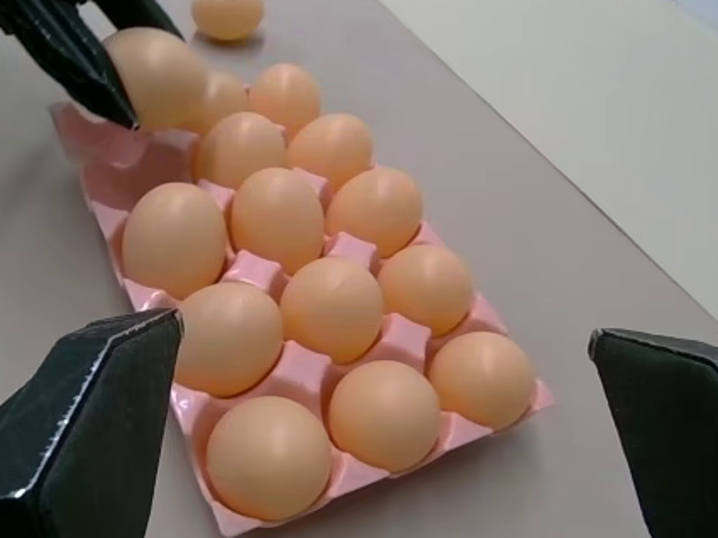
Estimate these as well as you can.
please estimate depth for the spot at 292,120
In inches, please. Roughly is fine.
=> 14 inches.
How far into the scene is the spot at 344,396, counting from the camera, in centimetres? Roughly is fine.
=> 23 centimetres.
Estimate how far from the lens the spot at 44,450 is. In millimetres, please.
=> 59 millimetres.
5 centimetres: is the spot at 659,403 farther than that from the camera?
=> Yes.
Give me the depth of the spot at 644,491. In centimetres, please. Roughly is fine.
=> 9 centimetres.
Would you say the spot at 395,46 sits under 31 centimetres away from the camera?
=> No.
